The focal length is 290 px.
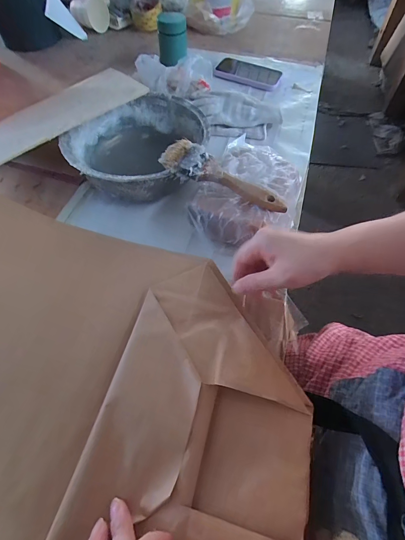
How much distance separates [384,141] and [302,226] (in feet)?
2.66

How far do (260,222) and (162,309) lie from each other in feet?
0.54

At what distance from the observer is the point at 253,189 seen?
0.37 metres

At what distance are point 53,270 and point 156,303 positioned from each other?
0.15 m

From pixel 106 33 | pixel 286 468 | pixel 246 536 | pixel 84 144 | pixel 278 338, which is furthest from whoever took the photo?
pixel 106 33

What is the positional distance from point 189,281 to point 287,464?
0.638ft

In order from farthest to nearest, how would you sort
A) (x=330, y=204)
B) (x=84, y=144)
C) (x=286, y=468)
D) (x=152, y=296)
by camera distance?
(x=330, y=204) > (x=84, y=144) > (x=152, y=296) > (x=286, y=468)

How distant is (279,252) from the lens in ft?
0.96

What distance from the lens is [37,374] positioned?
29.9cm

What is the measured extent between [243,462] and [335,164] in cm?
161.8

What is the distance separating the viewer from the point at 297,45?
803mm

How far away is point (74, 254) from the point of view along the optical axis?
37.2 cm

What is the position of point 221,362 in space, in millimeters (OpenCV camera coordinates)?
(18, 88, 277)

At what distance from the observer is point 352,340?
419mm

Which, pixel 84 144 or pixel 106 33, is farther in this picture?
pixel 106 33

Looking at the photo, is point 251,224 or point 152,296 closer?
point 152,296

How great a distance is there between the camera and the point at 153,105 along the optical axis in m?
0.51

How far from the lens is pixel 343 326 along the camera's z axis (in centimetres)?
48.9

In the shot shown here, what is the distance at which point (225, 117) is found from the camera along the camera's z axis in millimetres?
556

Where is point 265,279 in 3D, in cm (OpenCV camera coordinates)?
(6.5, 0.9, 29.9)

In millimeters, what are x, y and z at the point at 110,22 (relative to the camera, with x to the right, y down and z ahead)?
(-260, -700, 820)

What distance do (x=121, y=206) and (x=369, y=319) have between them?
99.4cm
